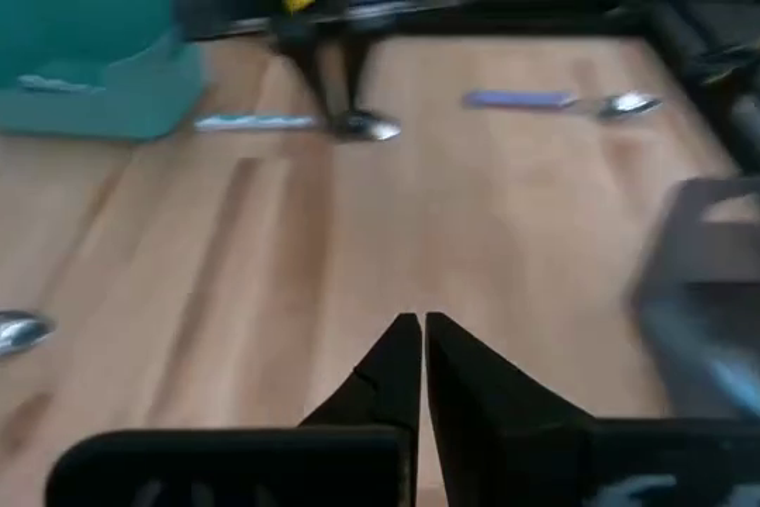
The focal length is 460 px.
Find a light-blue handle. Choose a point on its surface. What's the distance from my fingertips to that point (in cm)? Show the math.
Where the fingertips would meet: at (423, 333), depth ≈ 10.9 cm
Light-blue handle: at (479, 99), depth ≈ 43.3 cm
Ahead = object depth − fingertip depth = 43.3 − 10.9 = 32.4 cm
Right of the fingertips ≈ 8.4 cm
Down from the fingertips ≈ -16.7 cm
Total distance = √(ahead² + right² + down²) = √(32.4² + 8.4² + (-16.7)²) = 37.4 cm
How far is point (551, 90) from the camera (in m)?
0.446
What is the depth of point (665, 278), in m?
0.241
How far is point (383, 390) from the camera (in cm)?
6.7
